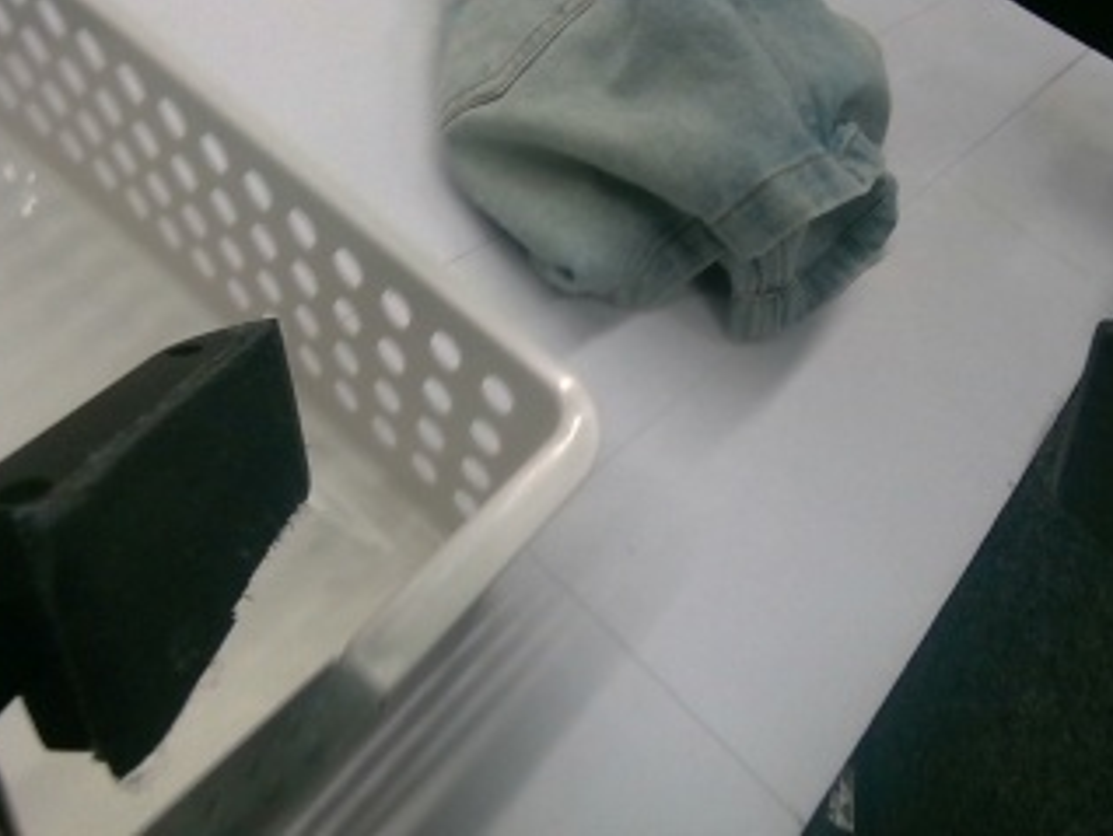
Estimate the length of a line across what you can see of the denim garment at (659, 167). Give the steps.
True size ≈ 15.9 cm
Opposite edges: (449, 167), (883, 167)
Apparent size = 883 - 449 = 434 px
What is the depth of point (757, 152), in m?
0.232
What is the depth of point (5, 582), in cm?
5.4
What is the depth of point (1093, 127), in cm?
46.5
